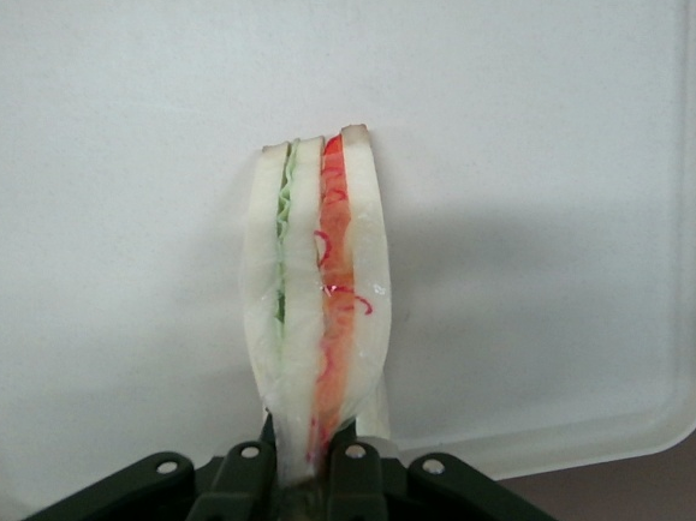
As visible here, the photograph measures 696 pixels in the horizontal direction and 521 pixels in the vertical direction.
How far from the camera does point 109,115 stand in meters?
0.201

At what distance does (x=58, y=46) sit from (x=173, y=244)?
9.3 centimetres

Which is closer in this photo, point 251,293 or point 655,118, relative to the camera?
point 251,293

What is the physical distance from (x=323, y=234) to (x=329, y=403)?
0.182ft

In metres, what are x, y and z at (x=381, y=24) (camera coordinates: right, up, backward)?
(0.014, 0.100, -0.197)

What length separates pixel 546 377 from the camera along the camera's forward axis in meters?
0.238

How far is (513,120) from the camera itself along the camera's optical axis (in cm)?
20.8

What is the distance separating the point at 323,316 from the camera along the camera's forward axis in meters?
0.141

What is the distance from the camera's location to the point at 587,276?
0.743 feet

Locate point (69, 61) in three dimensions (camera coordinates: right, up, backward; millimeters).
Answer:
(-116, 83, -195)

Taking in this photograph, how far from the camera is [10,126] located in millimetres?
200

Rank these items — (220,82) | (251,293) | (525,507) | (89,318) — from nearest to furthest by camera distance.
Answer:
(525,507) → (251,293) → (220,82) → (89,318)

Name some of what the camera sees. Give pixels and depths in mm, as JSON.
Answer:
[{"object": "sandwich", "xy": [317, 295], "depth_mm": 144}, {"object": "tray", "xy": [541, 154], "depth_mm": 212}]

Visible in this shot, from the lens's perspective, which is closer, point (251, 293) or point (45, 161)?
point (251, 293)

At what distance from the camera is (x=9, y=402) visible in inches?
8.95

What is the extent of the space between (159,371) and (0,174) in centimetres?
11.2

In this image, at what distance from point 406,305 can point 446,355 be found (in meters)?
0.034

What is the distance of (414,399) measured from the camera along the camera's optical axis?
0.776 feet
